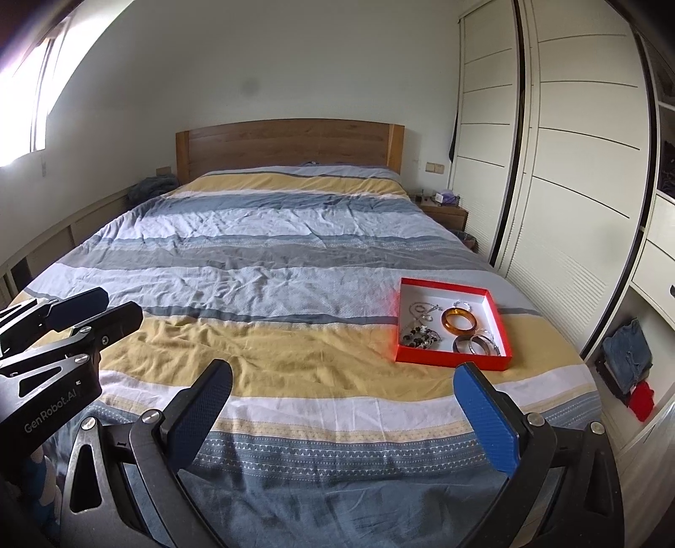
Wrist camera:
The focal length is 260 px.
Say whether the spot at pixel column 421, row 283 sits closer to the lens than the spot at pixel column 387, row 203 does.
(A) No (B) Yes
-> (B) Yes
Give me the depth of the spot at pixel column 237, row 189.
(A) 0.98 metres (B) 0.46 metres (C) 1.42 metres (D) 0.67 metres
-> (C) 1.42 metres
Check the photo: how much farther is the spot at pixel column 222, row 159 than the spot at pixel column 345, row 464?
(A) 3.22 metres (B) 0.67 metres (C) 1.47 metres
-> (C) 1.47 metres
